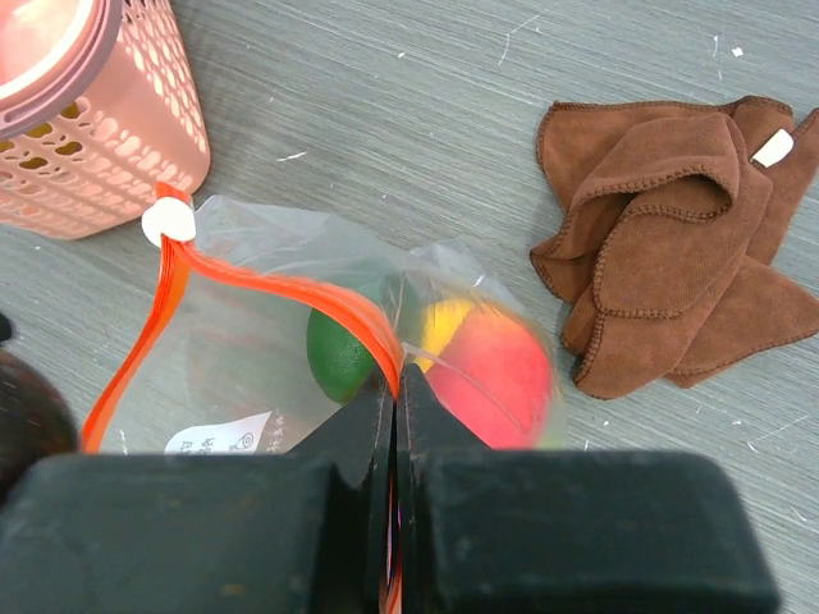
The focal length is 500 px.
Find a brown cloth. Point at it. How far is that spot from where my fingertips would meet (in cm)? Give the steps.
Where the fingertips would meet: at (395, 373), depth ~ 14.9 cm
Brown cloth: at (683, 306), depth ~ 31.0 cm
Forward = object depth - fingertip depth = 31.0 - 14.9 = 16.1 cm
Right of the fingertips ~ 17.7 cm
Down from the fingertips ~ -2.2 cm
Distance = sqrt(forward**2 + right**2 + down**2) = sqrt(16.1**2 + 17.7**2 + (-2.2)**2) = 24.0 cm
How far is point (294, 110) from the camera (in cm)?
41.0
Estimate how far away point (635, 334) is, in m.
0.315
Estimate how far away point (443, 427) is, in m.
0.094
